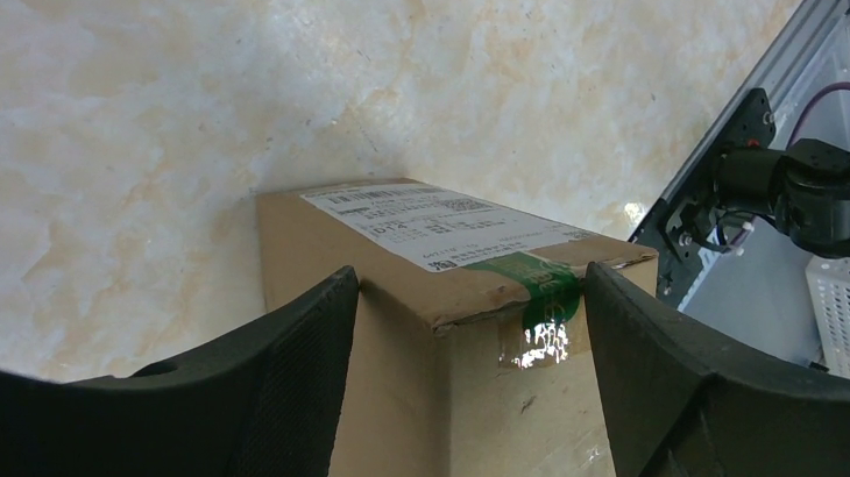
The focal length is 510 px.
Out of the green sticker and the white label, which is farther from where the gripper's fingertips are?
=> the white label
Which vertical direction in the frame gets the box @ (460, 420) over to the green sticker?
=> up
Thinking about the box @ (460, 420), would the white label need to go farther away from the camera or closer to the camera to end up in the same spot?
=> closer
